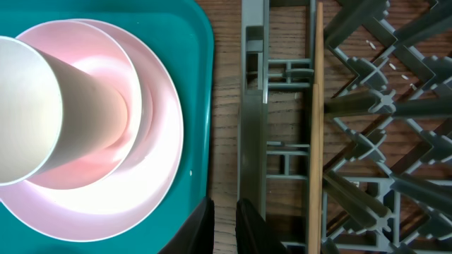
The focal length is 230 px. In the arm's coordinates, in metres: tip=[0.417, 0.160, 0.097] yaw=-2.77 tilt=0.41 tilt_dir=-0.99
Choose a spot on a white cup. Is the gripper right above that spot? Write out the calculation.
White cup: at (63, 111)
Going straight down, the gripper lands at: (235, 163)
Offset right in the picture ≈ -0.082 m
Offset up in the picture ≈ 0.041 m
Picture right, in the arm's axes = (cos(yaw), sin(yaw)) = (cos(-2.77), sin(-2.77)) = (-0.932, -0.363)
Picture up, in the arm's axes = (-sin(yaw), cos(yaw)) = (0.363, -0.932)
Move = offset right × picture right + offset up × picture up = -0.082 × (-0.932, -0.363) + 0.041 × (0.363, -0.932) = (0.091, -0.008) m
Goal = tip + move = (0.417, 0.160) + (0.091, -0.008) = (0.508, 0.152) m
Length of the move = √(0.091² + (-0.008)²) = 0.091 m
Lined up (within 0.02 m)? 0.091 ≥ 0.02, so no
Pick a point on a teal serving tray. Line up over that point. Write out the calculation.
Teal serving tray: at (168, 22)
Going straight down, the gripper lands at: (235, 163)
Offset right in the picture ≈ -0.060 m
Offset up in the picture ≈ 0.123 m
Picture right, in the arm's axes = (cos(yaw), sin(yaw)) = (cos(-2.77), sin(-2.77)) = (-0.932, -0.363)
Picture up, in the arm's axes = (-sin(yaw), cos(yaw)) = (0.363, -0.932)
Move = offset right × picture right + offset up × picture up = -0.060 × (-0.932, -0.363) + 0.123 × (0.363, -0.932) = (0.101, -0.093) m
Goal = tip + move = (0.417, 0.160) + (0.101, -0.093) = (0.518, 0.067) m
Length of the move = √(0.101² + (-0.093)²) = 0.137 m
Lined up before the move (within 0.02 m)? 0.137 ≥ 0.02, so no
